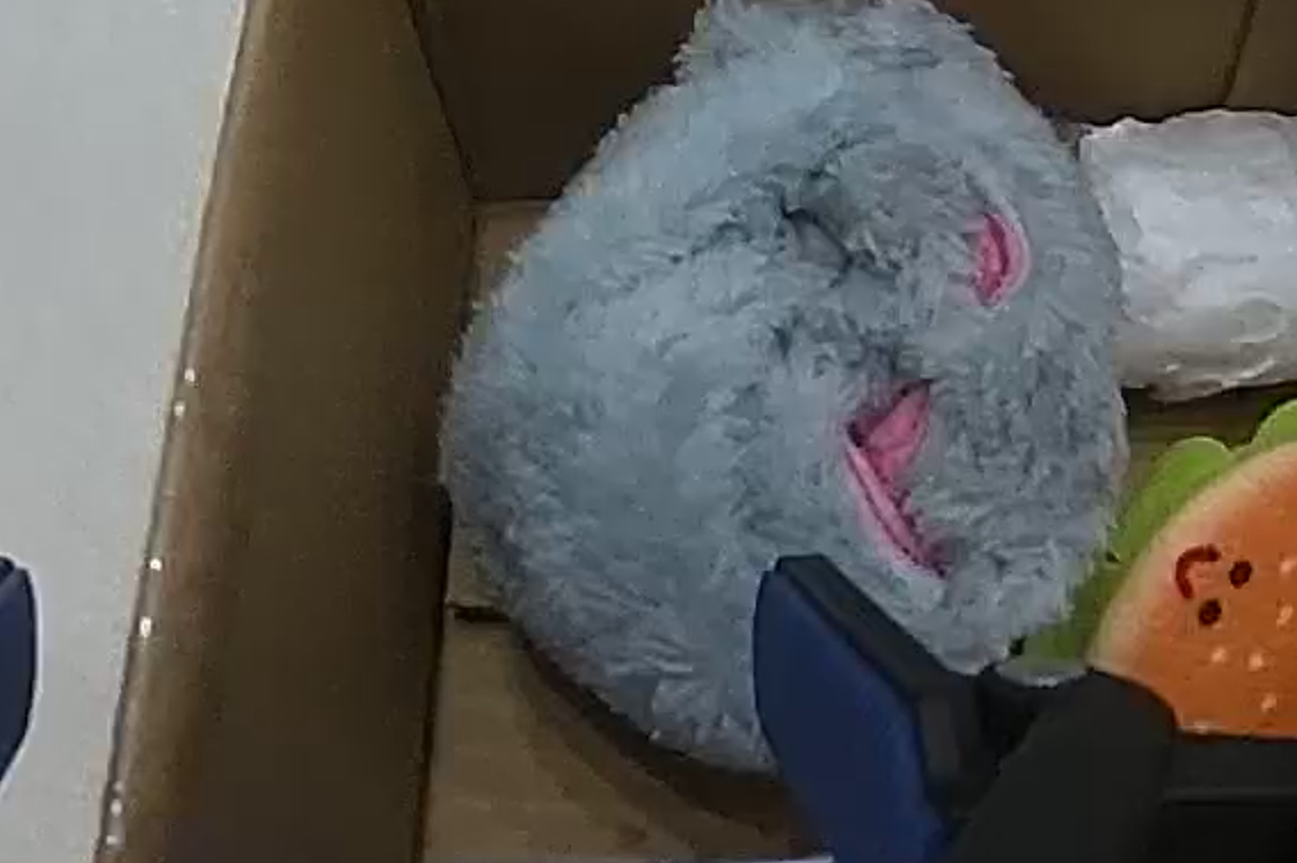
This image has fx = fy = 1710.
Calling sorted(objects, key=lambda o: o.y) on pixel coordinates with y pointing down, which is first, the fluffy grey plush near 830,222 or the hamburger plush near 1275,574? -> the fluffy grey plush
If the photo is flipped horizontally, on which side of the hamburger plush near 1275,574 would the fluffy grey plush near 830,222 appear: right or left? -> right
Seen from the reverse side of a transparent slide of this photo, which side of the fluffy grey plush near 830,222 is the hamburger plush near 1275,574 on: left or right? -> left
In OpenGL-style texture coordinates with v = 0 at the bottom of the image, which has the greater v, the hamburger plush near 1275,574 or the fluffy grey plush near 830,222? -> the fluffy grey plush
